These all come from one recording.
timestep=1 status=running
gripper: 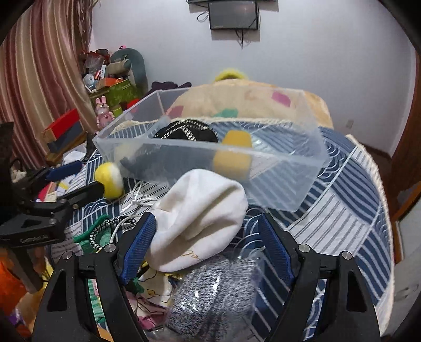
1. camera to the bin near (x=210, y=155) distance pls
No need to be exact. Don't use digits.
five inches
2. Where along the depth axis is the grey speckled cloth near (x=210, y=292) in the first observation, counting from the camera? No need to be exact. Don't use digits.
three inches
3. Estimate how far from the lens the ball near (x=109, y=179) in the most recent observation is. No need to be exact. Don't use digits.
seven inches
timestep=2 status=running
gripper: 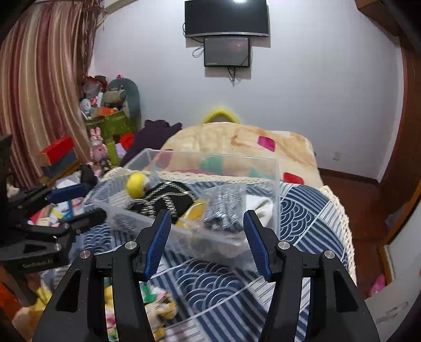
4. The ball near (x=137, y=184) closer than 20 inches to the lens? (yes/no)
yes
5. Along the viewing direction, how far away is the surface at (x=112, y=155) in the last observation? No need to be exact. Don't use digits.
thirty-eight inches
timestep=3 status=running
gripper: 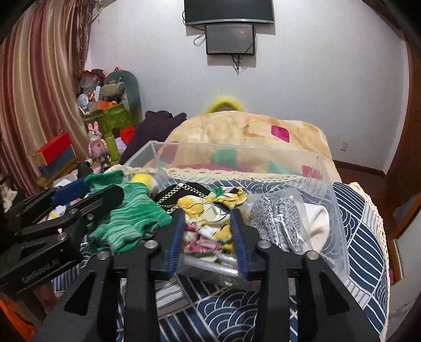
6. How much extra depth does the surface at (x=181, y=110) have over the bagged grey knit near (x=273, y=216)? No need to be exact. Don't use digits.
fifty-six inches
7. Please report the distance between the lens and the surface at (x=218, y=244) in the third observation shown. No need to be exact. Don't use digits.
four inches
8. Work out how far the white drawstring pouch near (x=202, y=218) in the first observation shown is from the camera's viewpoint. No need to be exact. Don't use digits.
four inches
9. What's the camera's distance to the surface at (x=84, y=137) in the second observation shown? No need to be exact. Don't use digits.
fifty-four inches
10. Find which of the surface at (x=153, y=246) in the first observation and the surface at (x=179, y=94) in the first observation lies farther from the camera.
the surface at (x=179, y=94) in the first observation
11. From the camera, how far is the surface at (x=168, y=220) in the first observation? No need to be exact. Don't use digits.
four inches
